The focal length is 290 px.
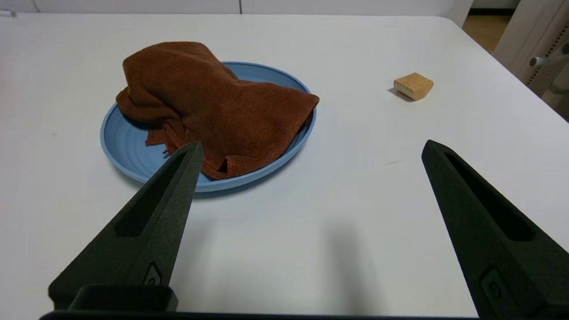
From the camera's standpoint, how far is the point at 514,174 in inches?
10.08

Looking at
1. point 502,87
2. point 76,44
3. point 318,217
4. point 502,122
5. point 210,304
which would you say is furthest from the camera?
point 76,44

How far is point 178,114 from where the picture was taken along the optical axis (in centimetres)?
26.9

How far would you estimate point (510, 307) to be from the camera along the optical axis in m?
0.067

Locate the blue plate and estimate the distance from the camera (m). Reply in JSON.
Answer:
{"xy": [124, 142], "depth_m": 0.267}

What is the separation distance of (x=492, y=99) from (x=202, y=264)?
370 millimetres

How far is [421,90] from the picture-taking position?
1.079ft

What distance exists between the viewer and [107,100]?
34.3cm

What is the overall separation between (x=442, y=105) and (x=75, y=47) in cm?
54.2

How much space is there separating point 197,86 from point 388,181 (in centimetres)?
18.4

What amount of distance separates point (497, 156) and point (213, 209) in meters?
0.266

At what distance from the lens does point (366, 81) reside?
1.228 feet

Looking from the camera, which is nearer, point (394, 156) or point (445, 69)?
point (394, 156)

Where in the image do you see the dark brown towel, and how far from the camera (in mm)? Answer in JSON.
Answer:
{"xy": [213, 105], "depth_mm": 239}

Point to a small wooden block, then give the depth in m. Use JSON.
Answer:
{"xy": [413, 85], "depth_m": 0.330}

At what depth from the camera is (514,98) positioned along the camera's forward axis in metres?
0.348

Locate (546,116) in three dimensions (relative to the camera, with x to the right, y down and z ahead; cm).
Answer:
(29.1, -5.1, 32.1)

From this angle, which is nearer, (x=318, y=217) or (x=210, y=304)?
(x=210, y=304)

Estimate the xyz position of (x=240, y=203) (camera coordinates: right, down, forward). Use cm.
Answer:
(-3.7, 3.4, 23.1)

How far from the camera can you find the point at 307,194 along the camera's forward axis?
0.782ft
